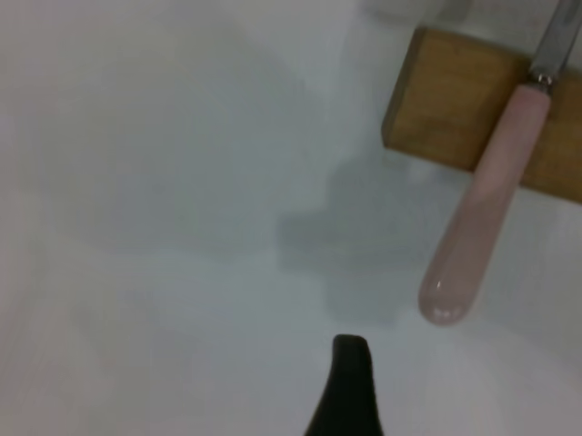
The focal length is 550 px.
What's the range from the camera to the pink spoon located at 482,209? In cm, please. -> 13.6 cm
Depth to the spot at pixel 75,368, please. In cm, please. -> 22.9 cm
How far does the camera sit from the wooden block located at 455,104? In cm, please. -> 14.6 cm
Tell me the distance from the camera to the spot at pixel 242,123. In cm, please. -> 18.5 cm
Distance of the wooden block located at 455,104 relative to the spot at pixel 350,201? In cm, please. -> 5.3 cm
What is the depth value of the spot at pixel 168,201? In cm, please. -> 19.7 cm
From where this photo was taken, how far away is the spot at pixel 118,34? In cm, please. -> 18.2 cm
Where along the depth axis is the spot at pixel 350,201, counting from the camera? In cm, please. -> 18.9 cm
